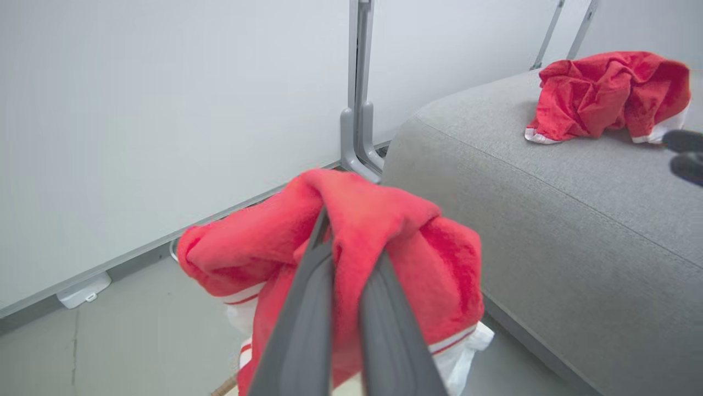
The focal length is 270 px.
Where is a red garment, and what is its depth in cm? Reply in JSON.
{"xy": [613, 89], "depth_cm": 31.7}
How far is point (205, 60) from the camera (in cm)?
48.0
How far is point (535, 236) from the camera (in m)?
0.351
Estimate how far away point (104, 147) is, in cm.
44.7
